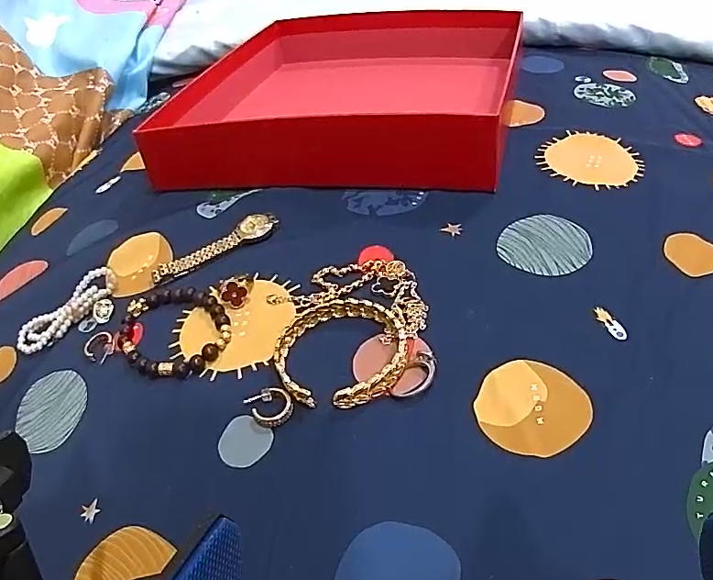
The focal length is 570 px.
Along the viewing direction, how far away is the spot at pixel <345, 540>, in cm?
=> 18.6 cm
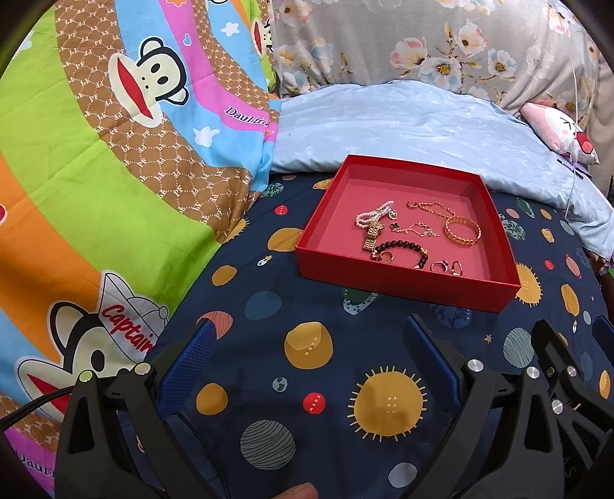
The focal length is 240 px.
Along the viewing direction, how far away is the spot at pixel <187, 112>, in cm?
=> 37.4 cm
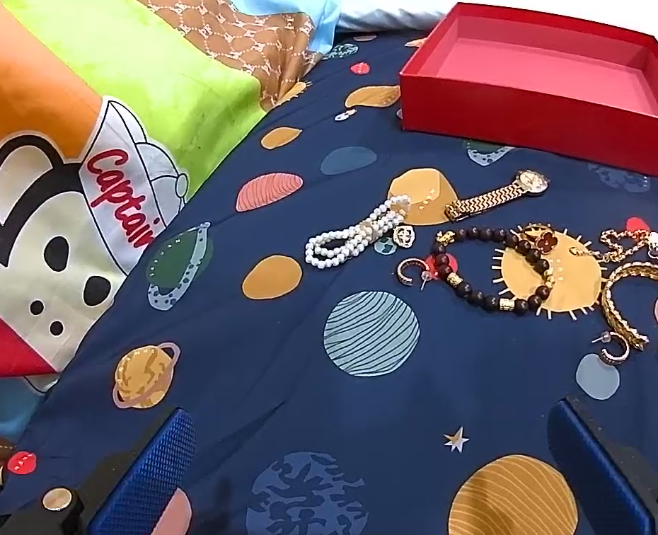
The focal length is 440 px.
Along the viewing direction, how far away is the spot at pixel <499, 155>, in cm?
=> 28.4 cm
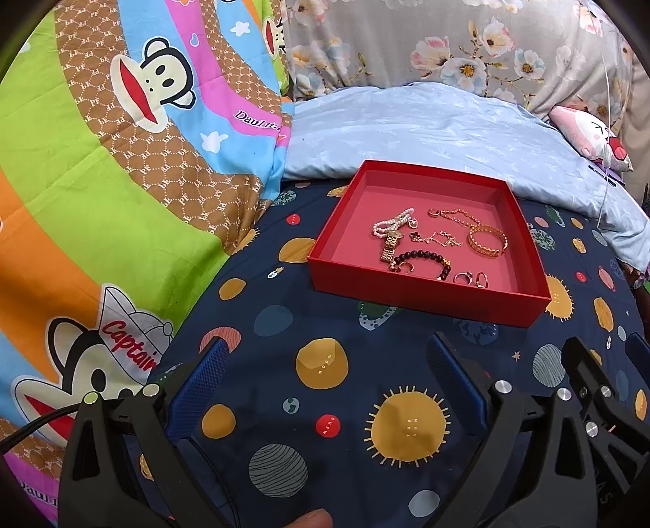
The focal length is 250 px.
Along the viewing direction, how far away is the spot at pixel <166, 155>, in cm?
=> 29.5 cm
